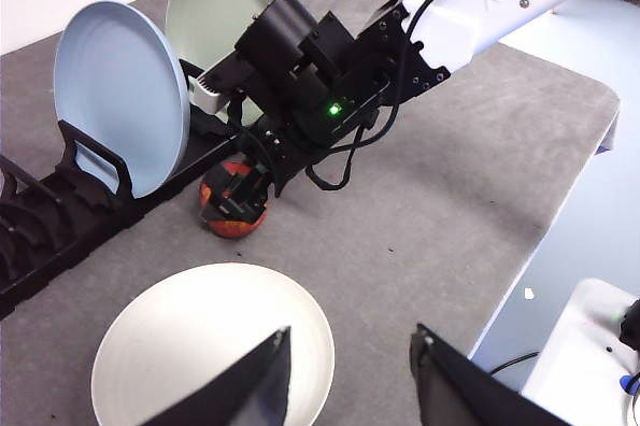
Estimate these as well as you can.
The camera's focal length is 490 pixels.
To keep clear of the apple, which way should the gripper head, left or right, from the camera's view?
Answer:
Right
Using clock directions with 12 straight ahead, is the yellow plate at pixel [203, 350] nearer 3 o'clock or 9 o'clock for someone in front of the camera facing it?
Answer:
3 o'clock
